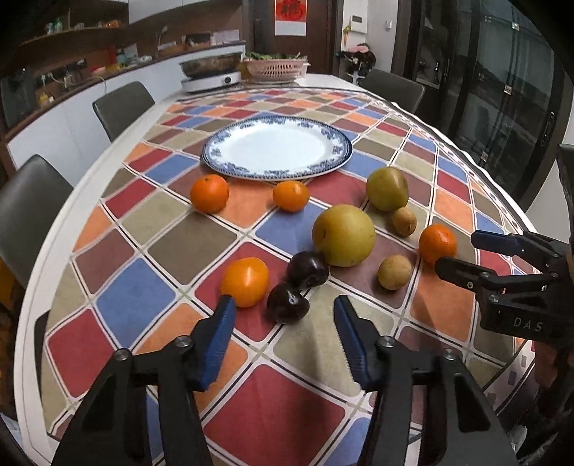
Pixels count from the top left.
Query: Distance of point x=253, y=283 from the lens (centimeters)? Answer in a sentence.
Result: Measured from the camera, point x=253, y=283 is 14.2 cm away.
Query: Which one is farther, camera-wise: point x=208, y=185 or point x=430, y=193? Answer in a sentence.
Result: Of the two, point x=208, y=185 and point x=430, y=193, the farther is point x=430, y=193.
Query: Can you see whether point x=336, y=82 or point x=215, y=128 is farther from the camera? Answer in a sentence.
Result: Depth comparison of point x=336, y=82 and point x=215, y=128: the farther is point x=336, y=82.
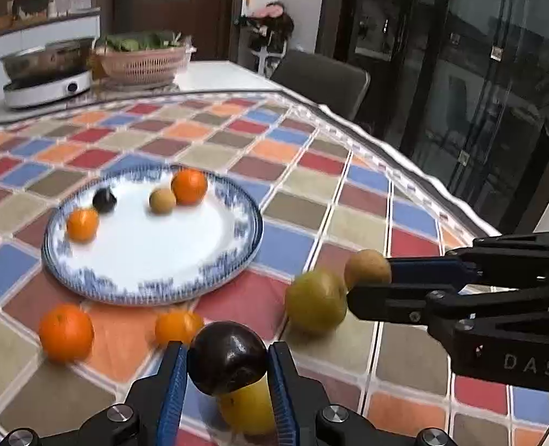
Query: Distance of point x=277, y=16 from the lens (centimeters)? Answer in a sentence.
Result: Measured from the camera, point x=277, y=16 is 196.1 cm away.
Query: Which one is farther, camera-wise: point x=411, y=180 or point x=6, y=39? Answer in a sentence.
Result: Of the two, point x=411, y=180 and point x=6, y=39, the farther is point x=6, y=39.
Query: Can you see whether point x=481, y=250 or point x=4, y=315 is farther from the camera? Answer in a sentence.
Result: Depth comparison of point x=481, y=250 and point x=4, y=315: the farther is point x=4, y=315.
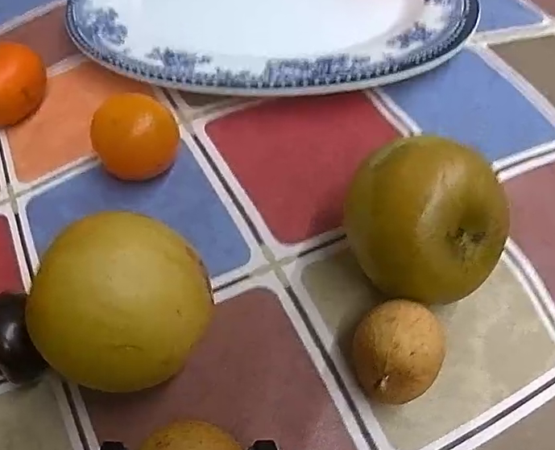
Query: Distance of point x=345, y=153 from the lens (centimeters)? Answer in a sentence.
Result: Measured from the camera, point x=345, y=153 is 18.5 cm away.
Query: Which one is farther, camera-wise: point x=443, y=102 or point x=202, y=439? Answer in a sentence.
Result: Of the two, point x=443, y=102 and point x=202, y=439, the farther is point x=443, y=102.
Query: Can you see whether point x=137, y=233 or point x=547, y=163 is farther from the camera? Answer in a sentence.
Result: Depth comparison of point x=137, y=233 and point x=547, y=163: the farther is point x=547, y=163.
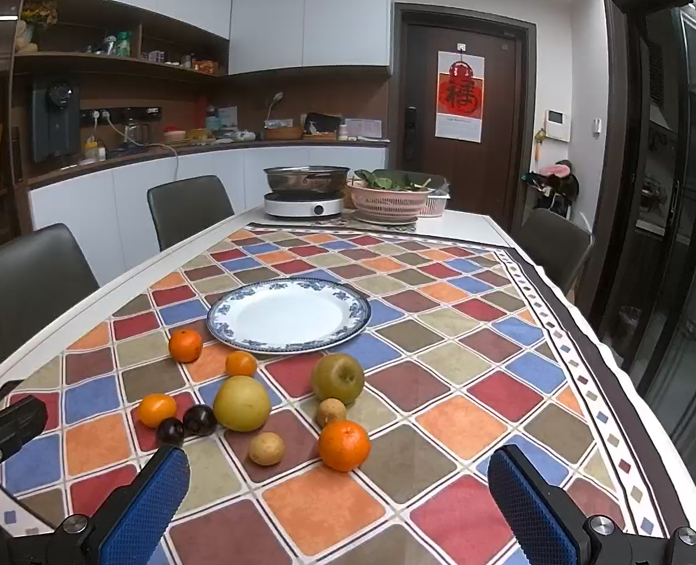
Query: Distance of point x=528, y=286 from the lens (centimeters)? Answer in a sentence.
Result: Measured from the camera, point x=528, y=286 is 64.9 cm away.
Query: Which one is farther, camera-wise: point x=616, y=353 or point x=405, y=525? Answer in a sentence.
Result: Of the two, point x=616, y=353 and point x=405, y=525, the farther is point x=616, y=353.
Query: Can you see whether point x=280, y=94 or point x=167, y=503 is farther from the camera? Answer in a sentence.
Result: Depth comparison of point x=280, y=94 and point x=167, y=503: the farther is point x=280, y=94.
